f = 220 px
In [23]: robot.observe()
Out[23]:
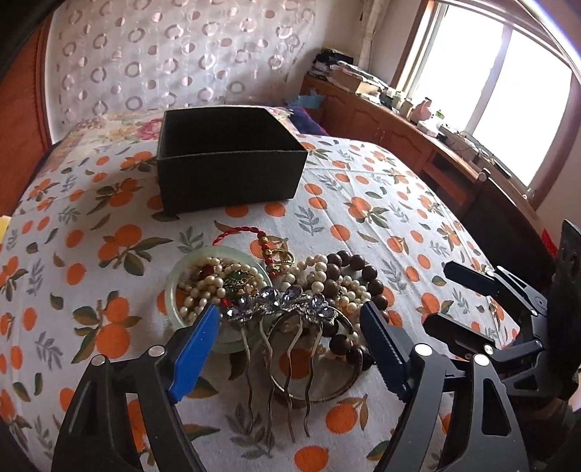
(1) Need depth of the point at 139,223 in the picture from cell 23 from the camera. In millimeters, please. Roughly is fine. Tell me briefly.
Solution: Roughly 161 millimeters.
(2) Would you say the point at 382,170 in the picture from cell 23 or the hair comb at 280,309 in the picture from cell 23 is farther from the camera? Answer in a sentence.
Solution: The point at 382,170 in the picture from cell 23 is more distant.
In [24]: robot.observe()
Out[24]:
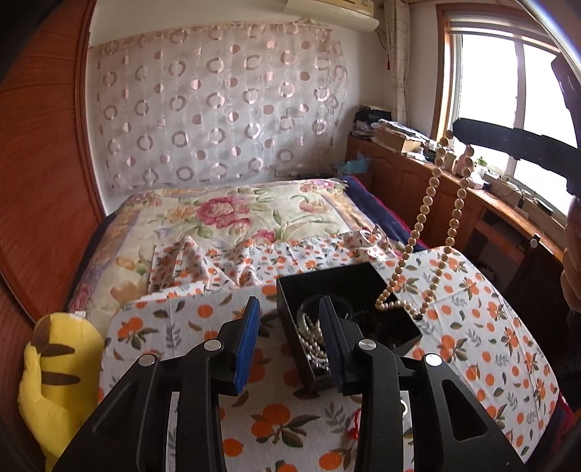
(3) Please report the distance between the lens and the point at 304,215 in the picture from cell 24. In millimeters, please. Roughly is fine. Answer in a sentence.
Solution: I'd estimate 1037 millimeters.
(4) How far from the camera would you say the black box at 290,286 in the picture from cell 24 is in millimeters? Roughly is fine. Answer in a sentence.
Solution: I'd estimate 264 millimeters.
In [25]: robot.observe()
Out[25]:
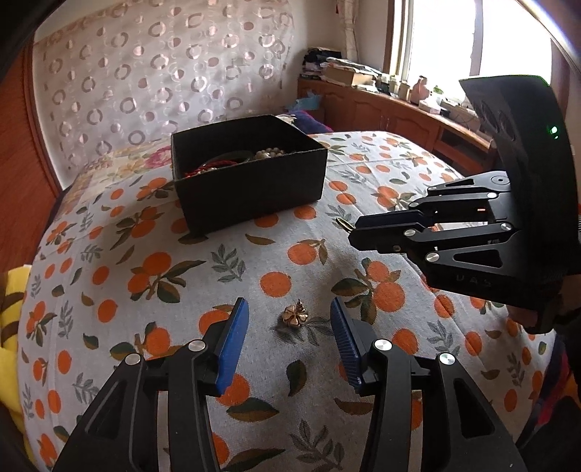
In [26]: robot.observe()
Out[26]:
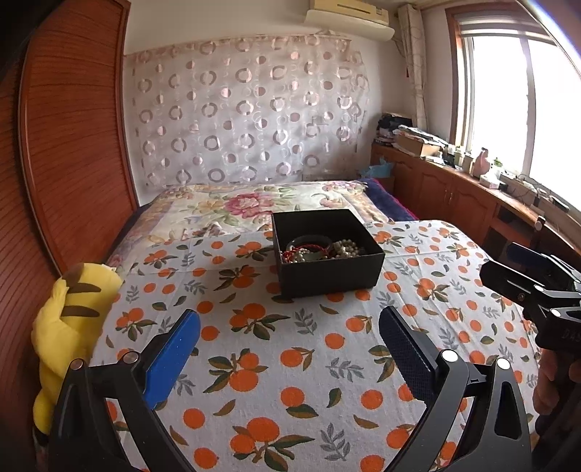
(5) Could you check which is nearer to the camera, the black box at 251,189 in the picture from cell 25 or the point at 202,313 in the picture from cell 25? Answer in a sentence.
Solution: The point at 202,313 in the picture from cell 25 is closer.
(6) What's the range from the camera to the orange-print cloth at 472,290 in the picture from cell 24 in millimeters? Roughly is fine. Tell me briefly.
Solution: 315 millimeters or so.
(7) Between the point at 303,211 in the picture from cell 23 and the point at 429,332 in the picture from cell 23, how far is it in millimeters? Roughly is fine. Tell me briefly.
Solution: About 156 millimeters.
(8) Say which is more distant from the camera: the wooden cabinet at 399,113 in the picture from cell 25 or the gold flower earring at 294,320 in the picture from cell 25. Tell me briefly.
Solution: The wooden cabinet, by depth.
